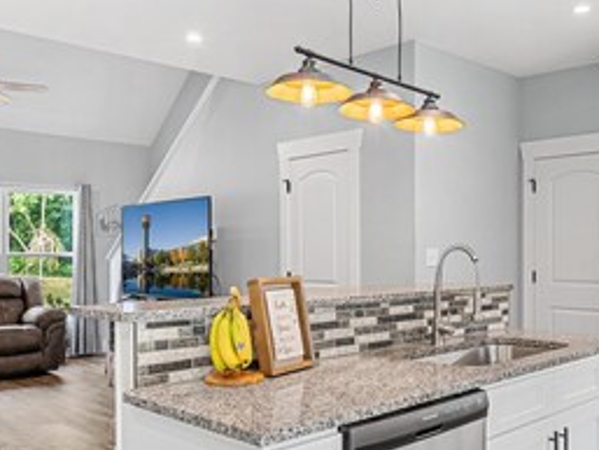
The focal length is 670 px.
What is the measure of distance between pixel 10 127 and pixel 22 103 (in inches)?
21.3

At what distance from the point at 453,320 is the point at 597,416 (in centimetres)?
76

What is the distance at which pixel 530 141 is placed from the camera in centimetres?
515

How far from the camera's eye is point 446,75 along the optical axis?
469 centimetres

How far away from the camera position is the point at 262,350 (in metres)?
2.18

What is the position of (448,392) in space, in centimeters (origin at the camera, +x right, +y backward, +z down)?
(45, -194, 50)

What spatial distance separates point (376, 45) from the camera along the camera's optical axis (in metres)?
4.73

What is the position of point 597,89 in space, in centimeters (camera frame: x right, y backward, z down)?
(220, -473, -99)

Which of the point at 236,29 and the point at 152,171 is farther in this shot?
the point at 152,171

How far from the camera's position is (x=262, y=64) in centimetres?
527

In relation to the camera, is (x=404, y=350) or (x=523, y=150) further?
(x=523, y=150)

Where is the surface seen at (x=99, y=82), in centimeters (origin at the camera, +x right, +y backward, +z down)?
(-219, -798, -158)

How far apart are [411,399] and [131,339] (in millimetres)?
831

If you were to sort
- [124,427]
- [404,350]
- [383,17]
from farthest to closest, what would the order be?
[383,17] > [404,350] > [124,427]

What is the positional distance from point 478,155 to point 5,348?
4.96 meters

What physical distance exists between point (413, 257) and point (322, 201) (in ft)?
3.56

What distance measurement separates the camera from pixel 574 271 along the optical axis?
15.7 ft

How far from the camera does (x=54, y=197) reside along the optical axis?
8.88 m

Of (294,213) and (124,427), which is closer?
(124,427)

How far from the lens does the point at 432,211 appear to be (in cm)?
456

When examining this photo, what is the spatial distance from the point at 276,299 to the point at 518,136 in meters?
3.63

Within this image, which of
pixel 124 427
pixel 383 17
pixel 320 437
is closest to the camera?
pixel 320 437

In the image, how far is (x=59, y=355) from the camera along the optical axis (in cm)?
733
